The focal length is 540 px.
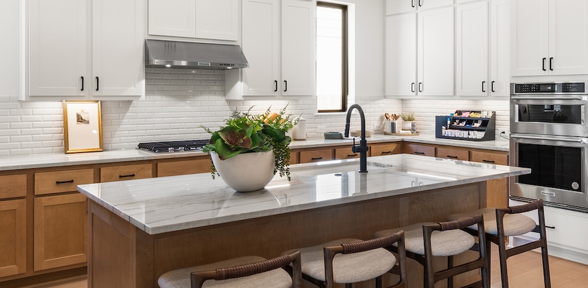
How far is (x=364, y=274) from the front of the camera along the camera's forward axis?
234cm

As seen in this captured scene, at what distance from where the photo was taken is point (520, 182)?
4912mm

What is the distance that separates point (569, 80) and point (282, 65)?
272cm

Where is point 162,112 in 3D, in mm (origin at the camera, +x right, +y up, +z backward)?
(-1255, 303, -5240)

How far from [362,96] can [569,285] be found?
3.39 meters

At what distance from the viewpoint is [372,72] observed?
676cm

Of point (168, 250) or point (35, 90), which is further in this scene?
point (35, 90)

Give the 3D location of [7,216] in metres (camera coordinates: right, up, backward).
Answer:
(-2.06, -0.52, -4.00)

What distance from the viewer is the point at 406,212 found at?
3279mm

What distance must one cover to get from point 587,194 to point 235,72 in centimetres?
338

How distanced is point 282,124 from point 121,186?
35.6 inches

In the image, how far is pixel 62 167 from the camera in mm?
4179

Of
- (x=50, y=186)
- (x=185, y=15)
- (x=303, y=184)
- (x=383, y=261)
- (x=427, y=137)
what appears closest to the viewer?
(x=383, y=261)

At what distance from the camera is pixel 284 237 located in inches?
110

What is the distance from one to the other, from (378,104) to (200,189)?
4.38m

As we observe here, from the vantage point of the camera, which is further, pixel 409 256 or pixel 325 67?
pixel 325 67

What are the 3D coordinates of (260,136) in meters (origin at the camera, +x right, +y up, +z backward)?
(-0.16, 0.04, -2.65)

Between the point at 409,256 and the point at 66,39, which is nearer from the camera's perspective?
the point at 409,256

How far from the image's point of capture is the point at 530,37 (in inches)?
188

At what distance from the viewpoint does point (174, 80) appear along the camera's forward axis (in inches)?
208

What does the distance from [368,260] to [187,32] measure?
128 inches

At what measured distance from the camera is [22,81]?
4415mm

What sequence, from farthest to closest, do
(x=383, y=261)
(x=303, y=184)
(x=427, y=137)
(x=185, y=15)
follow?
(x=427, y=137)
(x=185, y=15)
(x=303, y=184)
(x=383, y=261)
